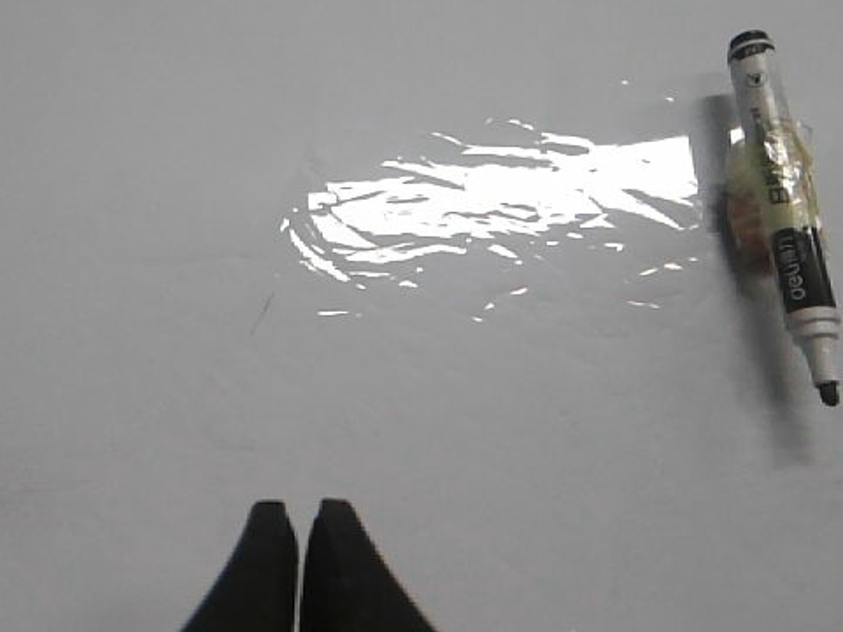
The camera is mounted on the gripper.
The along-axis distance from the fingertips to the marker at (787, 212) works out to 16.9 cm.
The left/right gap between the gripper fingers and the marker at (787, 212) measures 15.5 cm right.
